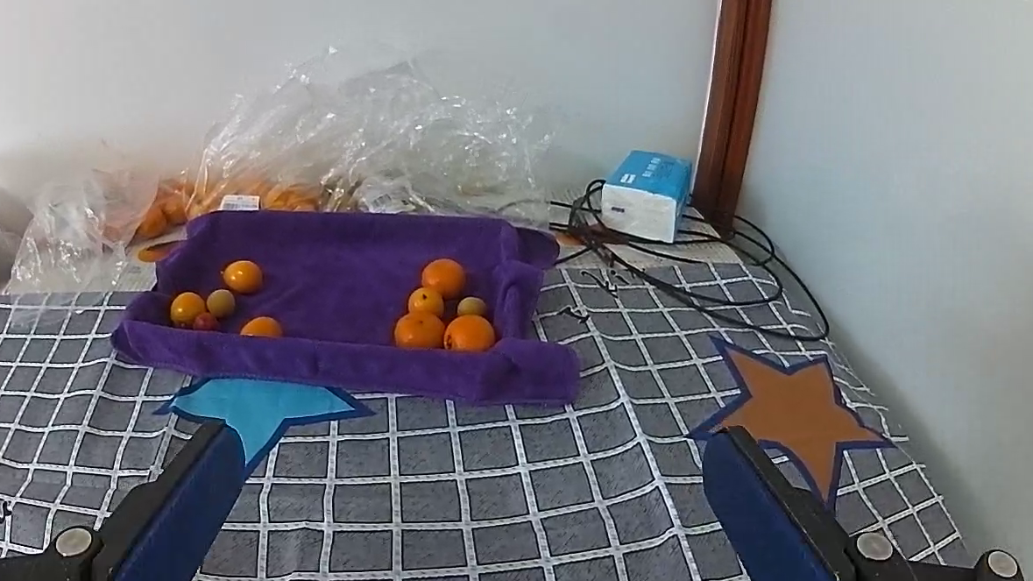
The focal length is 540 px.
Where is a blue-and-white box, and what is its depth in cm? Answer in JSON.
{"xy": [646, 192], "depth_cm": 57.5}
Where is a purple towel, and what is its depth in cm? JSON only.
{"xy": [339, 274], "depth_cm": 51.6}
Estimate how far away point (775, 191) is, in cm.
62.4
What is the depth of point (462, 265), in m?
0.54
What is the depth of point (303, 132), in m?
0.62
